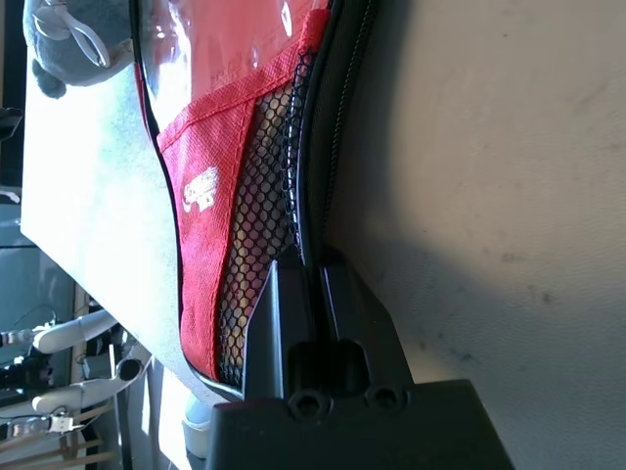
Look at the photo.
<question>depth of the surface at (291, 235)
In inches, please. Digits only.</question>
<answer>5.2</answer>
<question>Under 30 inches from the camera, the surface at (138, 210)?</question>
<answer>yes</answer>
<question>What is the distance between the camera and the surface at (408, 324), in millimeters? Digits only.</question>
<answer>139</answer>
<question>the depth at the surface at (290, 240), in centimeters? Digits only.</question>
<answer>13.2</answer>
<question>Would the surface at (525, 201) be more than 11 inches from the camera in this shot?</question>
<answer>no</answer>
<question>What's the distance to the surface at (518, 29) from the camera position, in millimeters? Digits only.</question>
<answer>109</answer>
